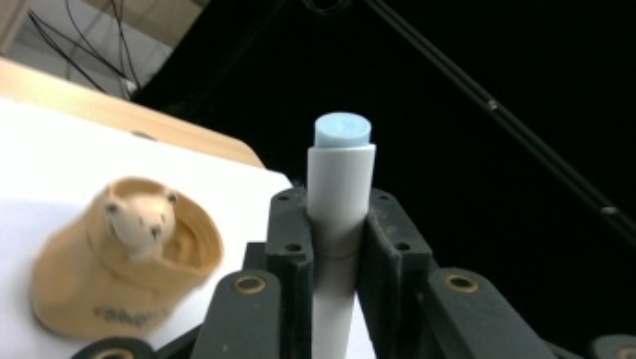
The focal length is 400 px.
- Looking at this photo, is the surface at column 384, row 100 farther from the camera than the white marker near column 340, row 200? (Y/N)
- Y
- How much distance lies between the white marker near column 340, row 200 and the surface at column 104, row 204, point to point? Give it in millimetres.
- 134 millimetres
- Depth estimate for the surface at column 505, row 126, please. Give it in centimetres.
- 105.1 centimetres
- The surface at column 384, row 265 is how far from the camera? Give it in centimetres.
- 8.1 centimetres
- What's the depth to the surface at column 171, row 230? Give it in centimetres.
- 19.1 centimetres
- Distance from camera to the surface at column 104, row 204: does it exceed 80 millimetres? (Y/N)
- Y
